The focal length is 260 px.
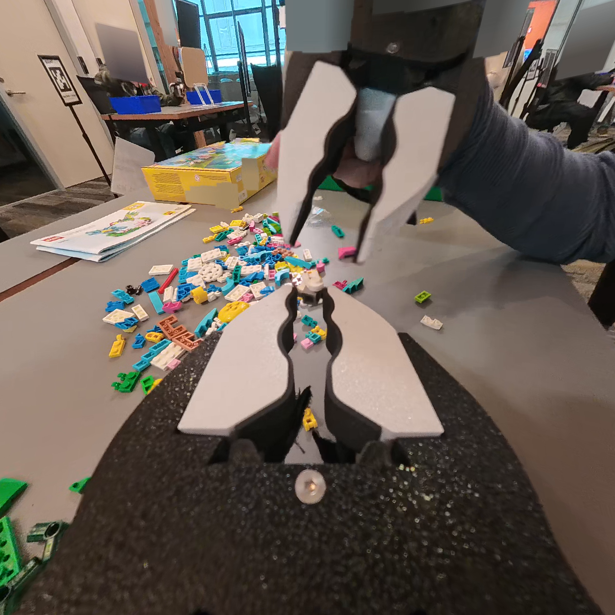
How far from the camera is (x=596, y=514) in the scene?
0.427ft

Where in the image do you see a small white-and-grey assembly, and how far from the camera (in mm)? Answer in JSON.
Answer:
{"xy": [310, 289], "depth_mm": 133}

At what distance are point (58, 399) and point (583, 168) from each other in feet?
1.572

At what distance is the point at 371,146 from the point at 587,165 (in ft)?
0.763

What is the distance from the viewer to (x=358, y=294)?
271mm

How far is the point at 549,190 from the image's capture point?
23.5 centimetres

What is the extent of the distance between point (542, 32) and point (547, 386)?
6060 mm

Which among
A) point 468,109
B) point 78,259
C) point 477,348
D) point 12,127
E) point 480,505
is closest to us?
point 480,505

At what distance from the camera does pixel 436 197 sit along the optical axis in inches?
18.16

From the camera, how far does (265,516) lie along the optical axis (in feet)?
0.150

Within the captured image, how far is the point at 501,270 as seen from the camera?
295 millimetres

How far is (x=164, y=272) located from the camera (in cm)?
31.0

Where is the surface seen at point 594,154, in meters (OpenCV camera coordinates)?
(0.277, -0.147, 0.249)

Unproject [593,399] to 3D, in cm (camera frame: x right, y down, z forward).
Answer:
(19.5, 6.3, 17.6)

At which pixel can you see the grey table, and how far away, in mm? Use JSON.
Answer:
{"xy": [499, 332], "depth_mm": 224}

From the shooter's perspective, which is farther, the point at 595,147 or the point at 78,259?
the point at 595,147

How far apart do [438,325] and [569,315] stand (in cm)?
12.6

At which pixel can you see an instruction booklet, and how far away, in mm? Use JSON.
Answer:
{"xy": [110, 229], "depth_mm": 406}

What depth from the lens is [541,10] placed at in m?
3.555

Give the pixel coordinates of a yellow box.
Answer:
(206, 179)

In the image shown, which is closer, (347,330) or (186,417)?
(186,417)
